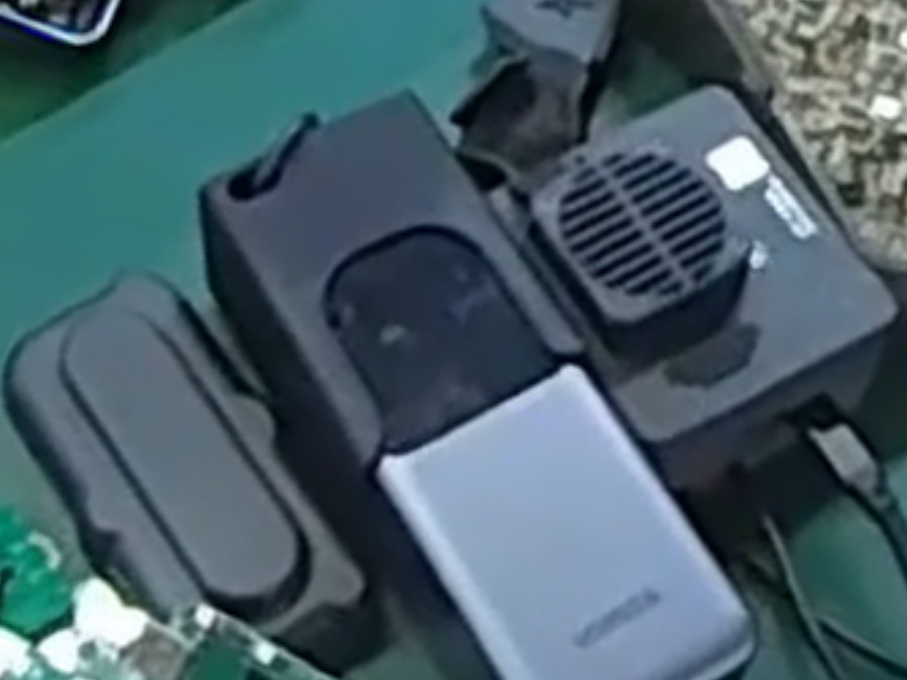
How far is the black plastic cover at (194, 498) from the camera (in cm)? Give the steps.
Opposite edges: (112, 280), (343, 672)
Actual size ~ 10.7 cm
Apparent size = sqrt((343 - 112)**2 + (672 - 280)**2) = 455 px
Focal length ~ 2160 px
Depth = focal length * actual size / apparent size = 2160 * 10.7 / 455 = 50.8 cm
